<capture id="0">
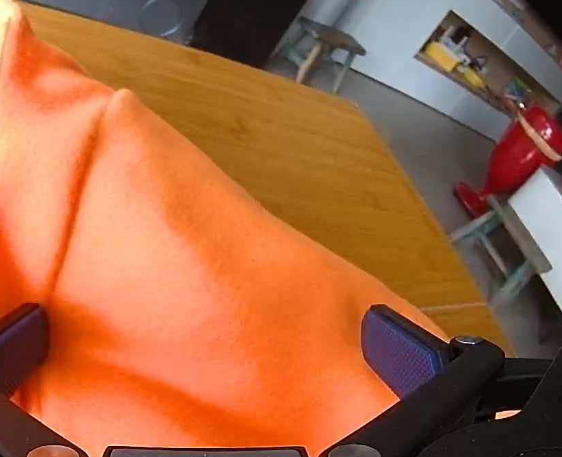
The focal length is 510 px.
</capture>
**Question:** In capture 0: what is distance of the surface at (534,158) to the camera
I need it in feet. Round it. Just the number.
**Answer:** 6

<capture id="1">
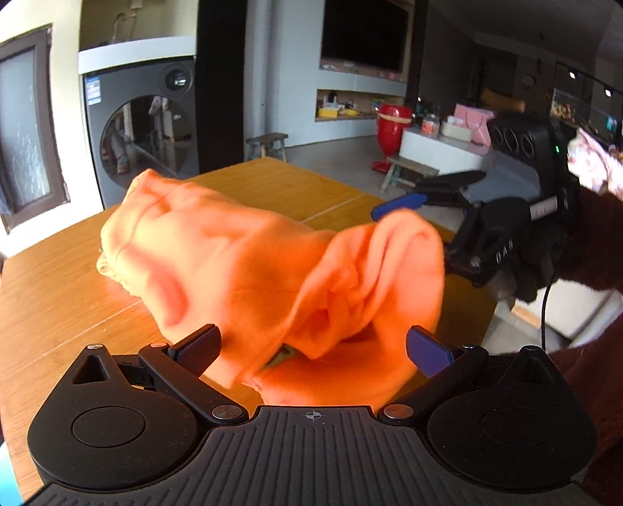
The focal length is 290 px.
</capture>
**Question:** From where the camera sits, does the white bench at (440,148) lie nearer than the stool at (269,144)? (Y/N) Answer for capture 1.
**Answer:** Y

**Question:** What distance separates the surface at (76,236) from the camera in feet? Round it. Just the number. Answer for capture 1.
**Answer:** 1

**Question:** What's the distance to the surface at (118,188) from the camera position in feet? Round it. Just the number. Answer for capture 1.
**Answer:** 4

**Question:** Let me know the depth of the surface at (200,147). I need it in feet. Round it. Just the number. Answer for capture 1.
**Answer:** 5

